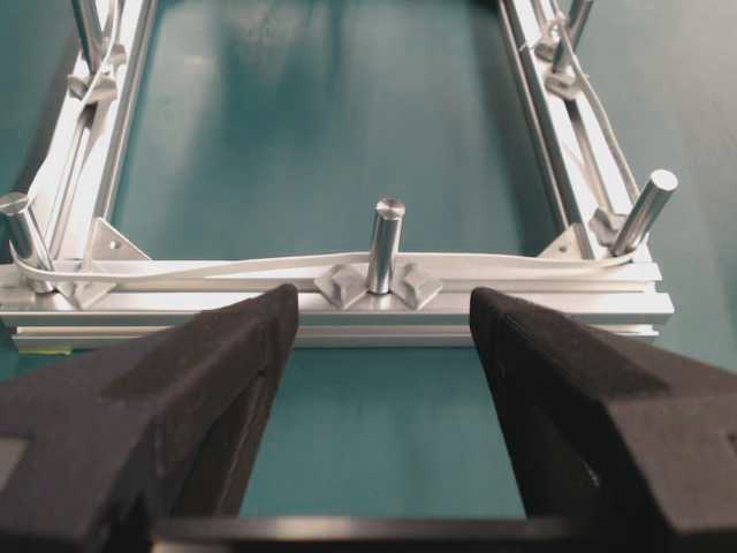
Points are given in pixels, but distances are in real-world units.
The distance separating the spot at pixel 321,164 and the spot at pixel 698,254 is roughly 0.221 m.
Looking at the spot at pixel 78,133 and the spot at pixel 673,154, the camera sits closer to the spot at pixel 78,133.
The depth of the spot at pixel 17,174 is 0.407 m.
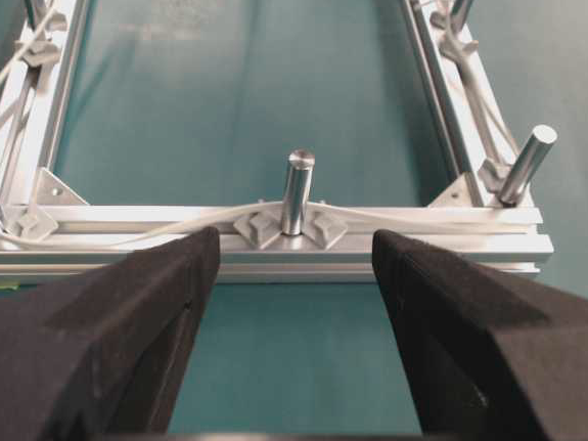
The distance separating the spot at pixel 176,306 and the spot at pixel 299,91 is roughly 0.343 m.
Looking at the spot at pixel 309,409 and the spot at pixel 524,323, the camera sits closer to the spot at pixel 524,323.
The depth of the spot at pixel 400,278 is 0.136 m.
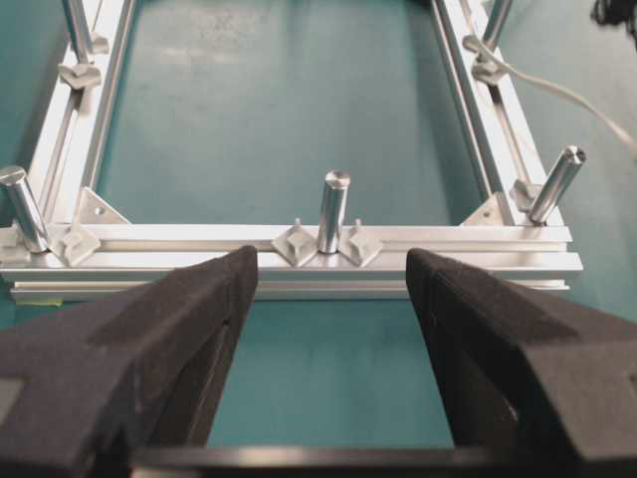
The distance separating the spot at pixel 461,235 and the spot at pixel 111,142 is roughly 0.233 m.
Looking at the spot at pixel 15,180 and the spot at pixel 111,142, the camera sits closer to the spot at pixel 15,180.
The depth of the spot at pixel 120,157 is 0.411 m.
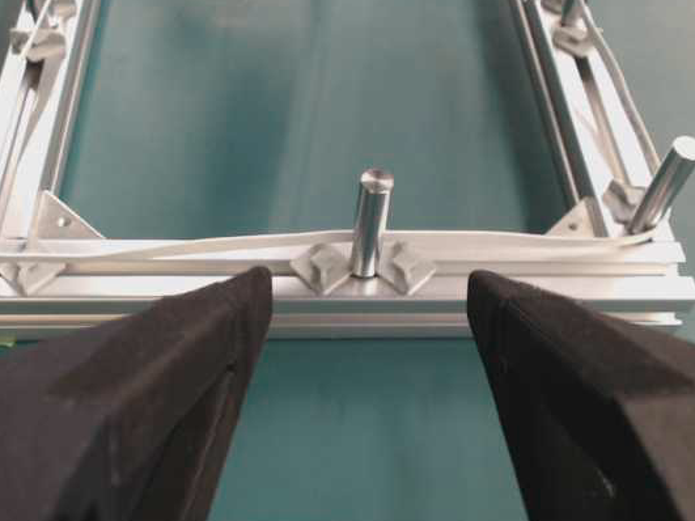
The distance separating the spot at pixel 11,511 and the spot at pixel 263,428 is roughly 0.244 m.
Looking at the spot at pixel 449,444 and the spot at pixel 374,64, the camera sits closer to the spot at pixel 449,444.
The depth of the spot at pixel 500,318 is 0.136 m.
